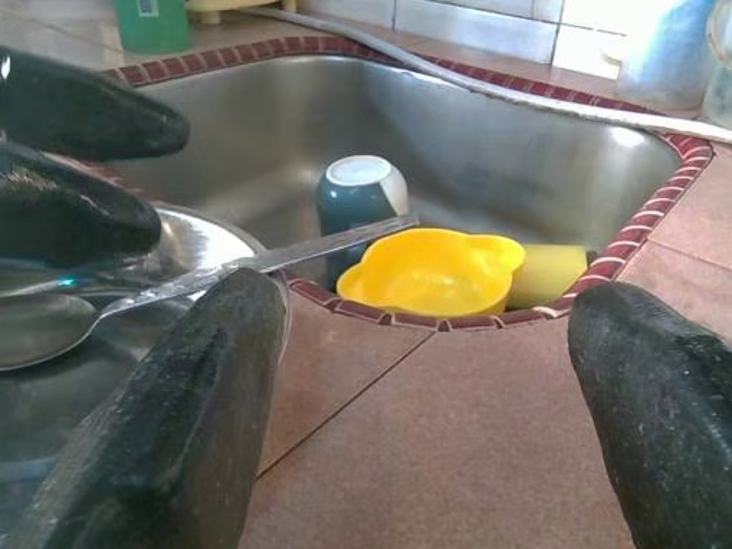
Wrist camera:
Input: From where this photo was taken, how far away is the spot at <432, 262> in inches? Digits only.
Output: 17.8
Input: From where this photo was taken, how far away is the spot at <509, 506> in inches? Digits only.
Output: 5.9
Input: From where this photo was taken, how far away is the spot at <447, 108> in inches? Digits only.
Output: 20.9
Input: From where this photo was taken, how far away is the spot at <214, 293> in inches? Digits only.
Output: 3.6
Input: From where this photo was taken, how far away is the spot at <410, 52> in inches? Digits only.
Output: 22.3
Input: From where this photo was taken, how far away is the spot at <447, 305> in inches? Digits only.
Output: 16.8
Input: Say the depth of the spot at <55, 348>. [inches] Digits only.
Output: 8.0
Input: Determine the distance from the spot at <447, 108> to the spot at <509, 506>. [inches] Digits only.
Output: 17.3
